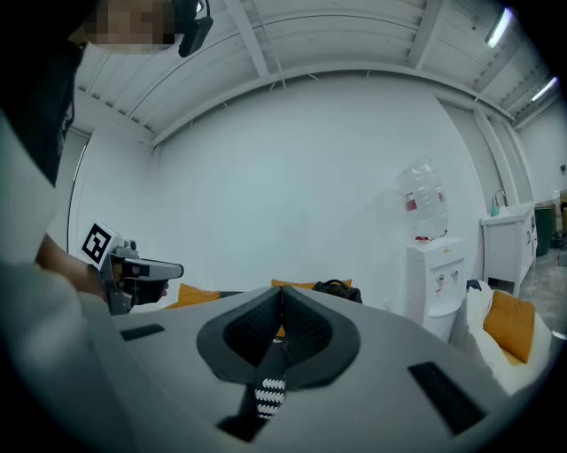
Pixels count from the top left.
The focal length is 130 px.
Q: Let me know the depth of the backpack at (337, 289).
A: Maybe 59.7 centimetres.
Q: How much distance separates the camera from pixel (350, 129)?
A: That's 94.3 centimetres.
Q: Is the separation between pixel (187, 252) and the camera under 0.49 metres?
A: no
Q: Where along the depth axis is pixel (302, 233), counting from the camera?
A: It's 96.4 centimetres away.
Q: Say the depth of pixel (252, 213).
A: 106.9 centimetres, roughly.
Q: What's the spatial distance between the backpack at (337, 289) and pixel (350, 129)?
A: Best guess: 123.5 centimetres.
